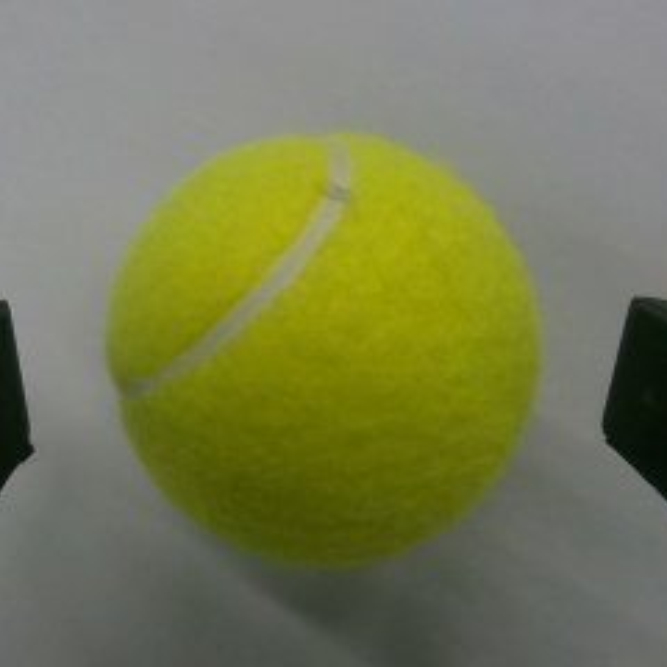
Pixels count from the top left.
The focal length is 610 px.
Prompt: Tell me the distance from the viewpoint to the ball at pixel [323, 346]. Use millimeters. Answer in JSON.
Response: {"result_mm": 69}

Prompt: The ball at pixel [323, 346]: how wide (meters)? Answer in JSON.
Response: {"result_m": 0.059}

